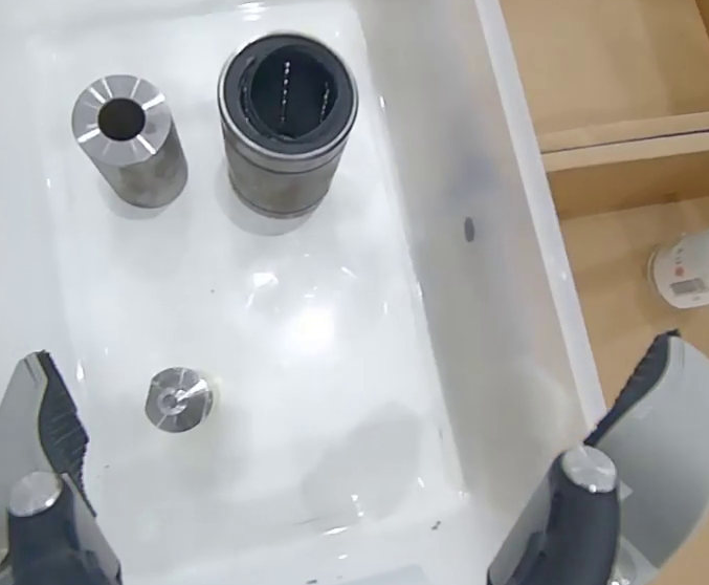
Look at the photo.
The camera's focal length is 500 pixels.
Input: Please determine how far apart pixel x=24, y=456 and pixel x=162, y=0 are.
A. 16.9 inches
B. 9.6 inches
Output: B. 9.6 inches
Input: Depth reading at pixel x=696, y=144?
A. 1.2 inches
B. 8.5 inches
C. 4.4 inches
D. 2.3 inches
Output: B. 8.5 inches
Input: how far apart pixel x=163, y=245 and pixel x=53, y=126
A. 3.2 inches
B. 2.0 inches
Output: A. 3.2 inches
